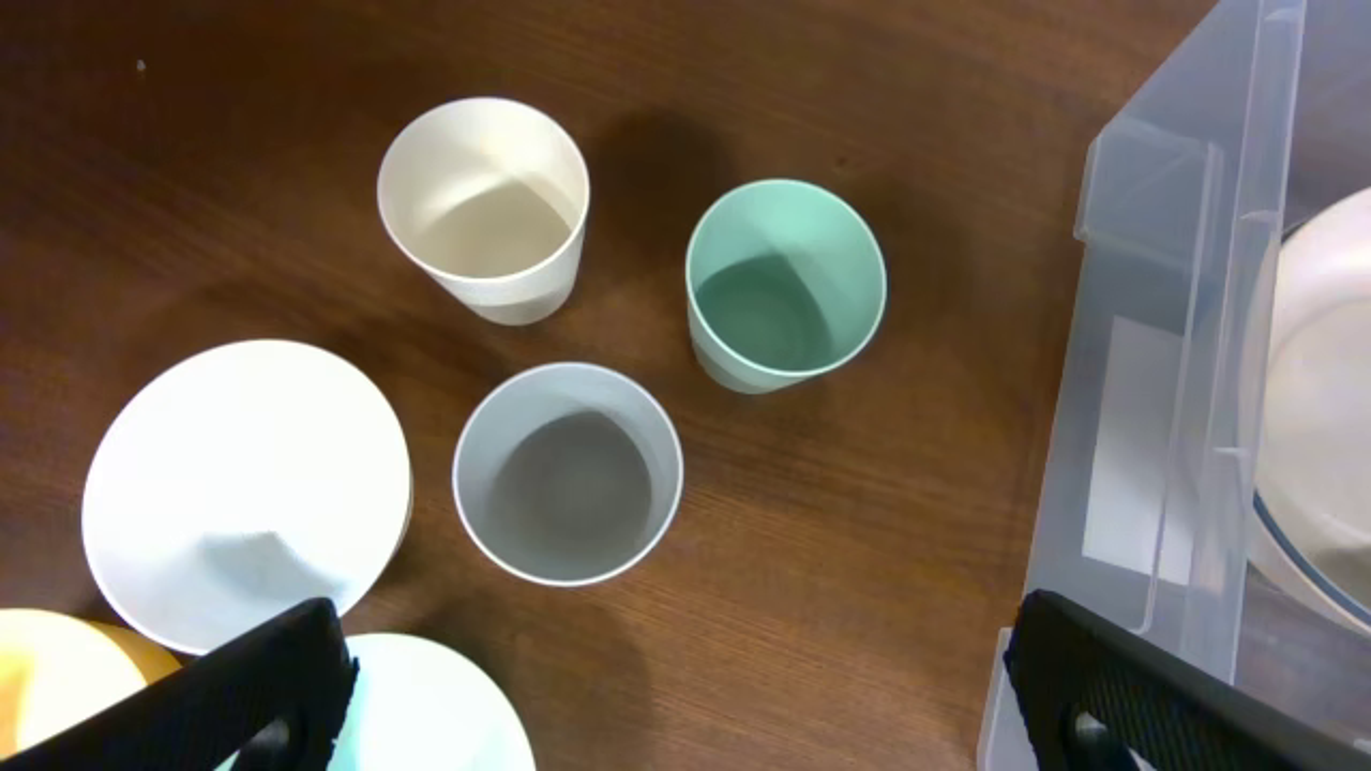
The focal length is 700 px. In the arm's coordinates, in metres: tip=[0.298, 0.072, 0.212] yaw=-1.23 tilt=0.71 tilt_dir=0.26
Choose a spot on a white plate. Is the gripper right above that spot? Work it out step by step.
White plate: pixel (245, 510)
Where the gripper would land: (649, 586)
Error right in the picture ≈ -0.180 m
Error up in the picture ≈ 0.031 m
Picture right, in the arm's axes = (cos(yaw), sin(yaw)) = (cos(-1.23), sin(-1.23)) = (0.334, -0.942)
Picture up, in the arm's axes = (-sin(yaw), cos(yaw)) = (0.942, 0.334)
Move = error right × picture right + error up × picture up = -0.180 × (0.334, -0.942) + 0.031 × (0.942, 0.334) = (-0.031, 0.180) m
Goal = tip + move = (0.298, 0.072) + (-0.031, 0.180) = (0.267, 0.252) m
Length of the move = √((-0.031)² + 0.180²) = 0.183 m
Lined up (within 0.02 m)? 0.183 ≥ 0.02, so no
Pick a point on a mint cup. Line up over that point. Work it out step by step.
Mint cup: pixel (782, 255)
Where the gripper would land: (649, 586)
Error right in the picture ≈ 0.058 m
Error up in the picture ≈ 0.147 m
Picture right, in the arm's axes = (cos(yaw), sin(yaw)) = (cos(-1.23), sin(-1.23)) = (0.334, -0.942)
Picture up, in the arm's axes = (-sin(yaw), cos(yaw)) = (0.942, 0.334)
Move = error right × picture right + error up × picture up = 0.058 × (0.334, -0.942) + 0.147 × (0.942, 0.334) = (0.158, -0.006) m
Goal = tip + move = (0.298, 0.072) + (0.158, -0.006) = (0.456, 0.066) m
Length of the move = √(0.158² + (-0.006)²) = 0.158 m
Already lined up (within 0.02 m)? 0.158 ≥ 0.02, so no
